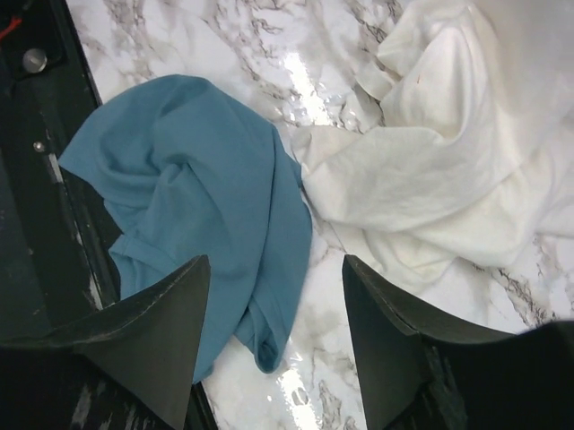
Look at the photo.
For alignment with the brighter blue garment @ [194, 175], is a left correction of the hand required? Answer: yes
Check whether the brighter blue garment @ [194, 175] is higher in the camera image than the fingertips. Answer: yes
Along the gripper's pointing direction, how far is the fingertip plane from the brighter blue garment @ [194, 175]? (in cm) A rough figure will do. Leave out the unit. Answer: 15
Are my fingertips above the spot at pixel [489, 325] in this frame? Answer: yes
